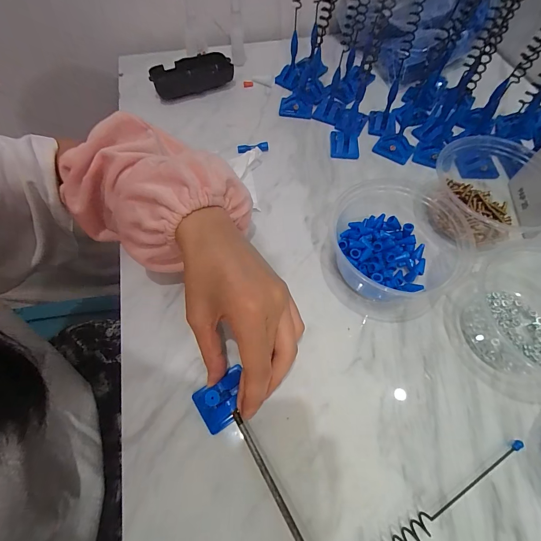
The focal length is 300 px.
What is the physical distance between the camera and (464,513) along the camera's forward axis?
20.7 centimetres

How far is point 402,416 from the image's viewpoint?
0.237 m

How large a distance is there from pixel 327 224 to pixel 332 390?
0.166m

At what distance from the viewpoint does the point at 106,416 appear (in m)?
0.412

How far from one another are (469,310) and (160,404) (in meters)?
0.278

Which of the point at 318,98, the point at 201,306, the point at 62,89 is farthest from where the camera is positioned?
the point at 62,89

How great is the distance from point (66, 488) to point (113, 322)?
23.8 cm

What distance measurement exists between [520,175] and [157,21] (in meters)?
0.676

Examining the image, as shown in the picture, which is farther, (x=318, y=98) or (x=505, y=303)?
(x=318, y=98)

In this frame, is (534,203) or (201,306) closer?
(201,306)

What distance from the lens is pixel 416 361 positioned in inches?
10.14

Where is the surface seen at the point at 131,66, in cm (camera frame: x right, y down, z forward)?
(-20.0, -29.5, 43.4)

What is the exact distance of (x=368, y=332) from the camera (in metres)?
0.268

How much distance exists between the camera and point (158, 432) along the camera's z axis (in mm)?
228

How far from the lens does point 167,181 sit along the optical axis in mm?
224

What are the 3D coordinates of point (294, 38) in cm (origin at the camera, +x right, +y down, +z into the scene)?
(3.2, -30.2, 39.0)

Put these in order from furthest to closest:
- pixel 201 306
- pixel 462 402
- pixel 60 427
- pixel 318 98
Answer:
1. pixel 318 98
2. pixel 60 427
3. pixel 462 402
4. pixel 201 306

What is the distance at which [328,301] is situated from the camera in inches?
11.00

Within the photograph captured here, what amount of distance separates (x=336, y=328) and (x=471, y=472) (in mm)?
137

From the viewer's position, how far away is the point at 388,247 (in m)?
0.288

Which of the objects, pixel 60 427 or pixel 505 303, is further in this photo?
pixel 60 427

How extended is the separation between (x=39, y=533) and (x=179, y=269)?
0.259 m

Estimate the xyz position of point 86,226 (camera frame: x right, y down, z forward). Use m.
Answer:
(-0.169, -0.041, 0.275)
